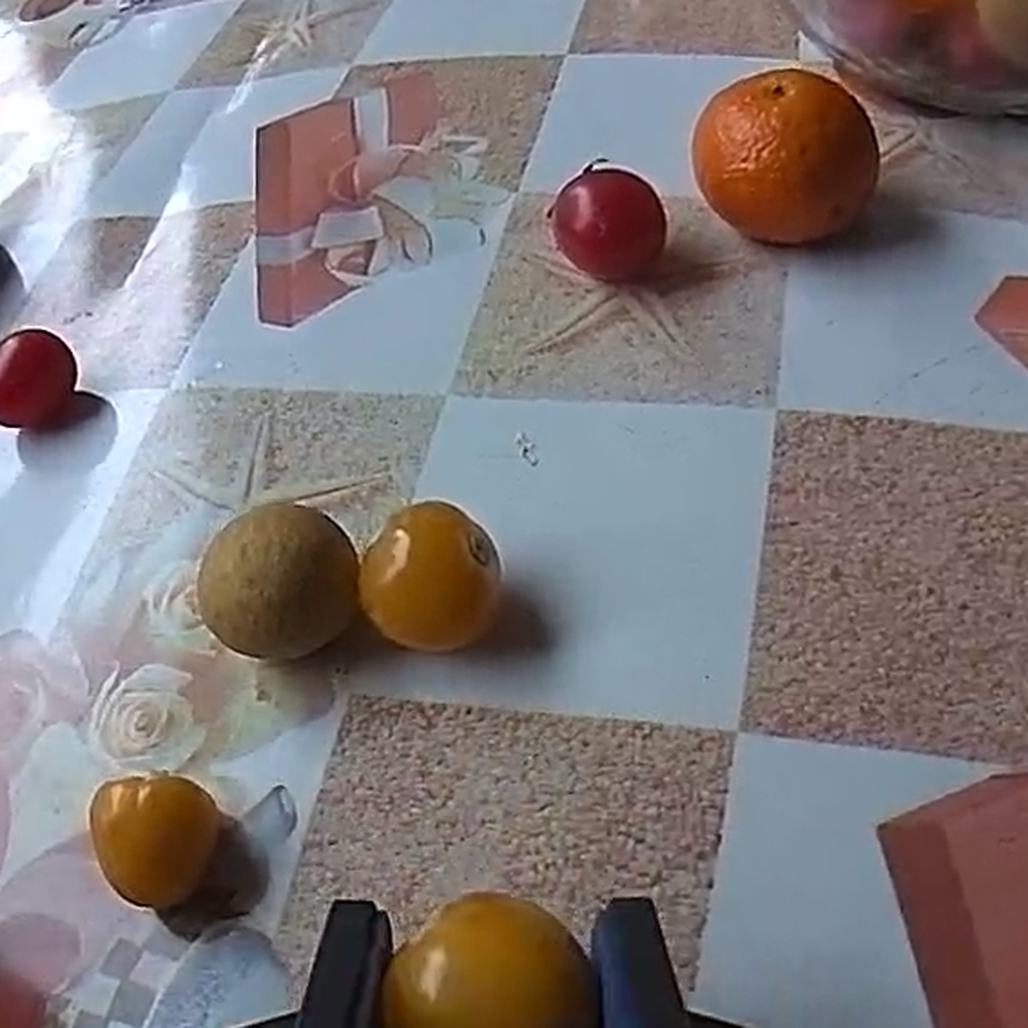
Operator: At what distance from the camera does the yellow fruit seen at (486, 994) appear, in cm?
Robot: Approx. 10.5 cm
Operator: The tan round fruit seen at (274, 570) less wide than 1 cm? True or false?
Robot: False
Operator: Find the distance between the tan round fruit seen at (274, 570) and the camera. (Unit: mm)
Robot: Approx. 171 mm
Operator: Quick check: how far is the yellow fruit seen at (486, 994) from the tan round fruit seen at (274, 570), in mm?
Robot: Approx. 87 mm
